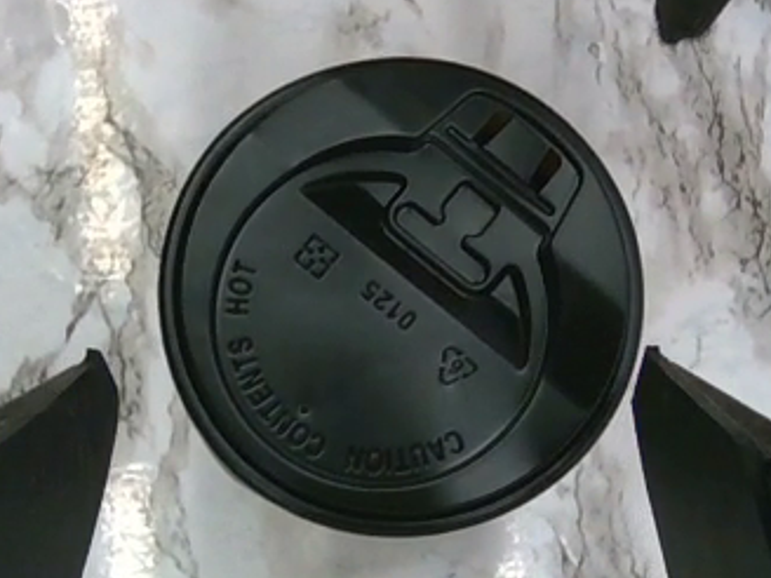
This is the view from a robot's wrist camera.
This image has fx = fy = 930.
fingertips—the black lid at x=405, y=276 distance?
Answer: about 23 mm
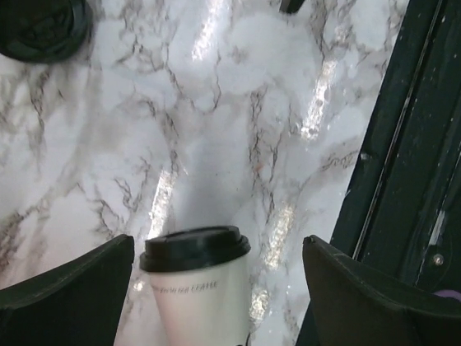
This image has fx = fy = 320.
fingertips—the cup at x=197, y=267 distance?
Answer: about 62 mm
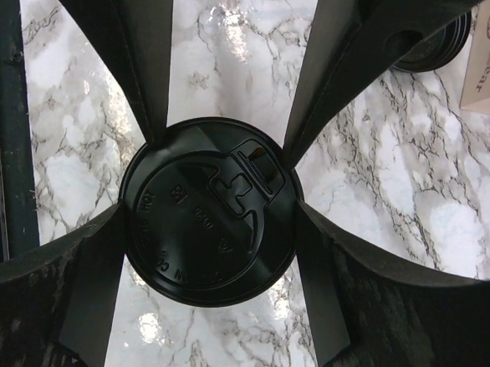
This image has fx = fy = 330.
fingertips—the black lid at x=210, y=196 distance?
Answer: about 8 mm
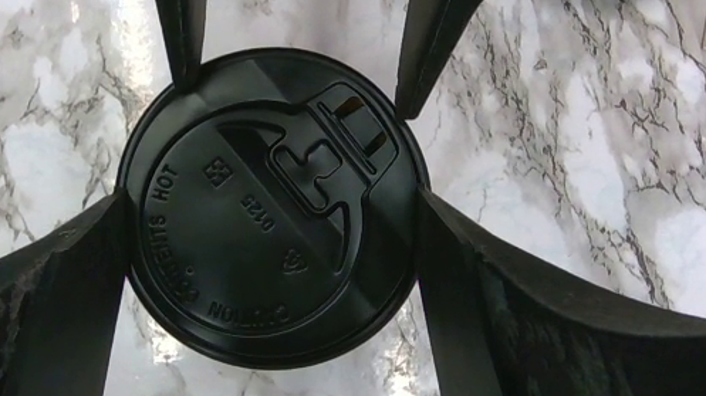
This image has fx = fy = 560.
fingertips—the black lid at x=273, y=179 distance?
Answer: about 9 mm
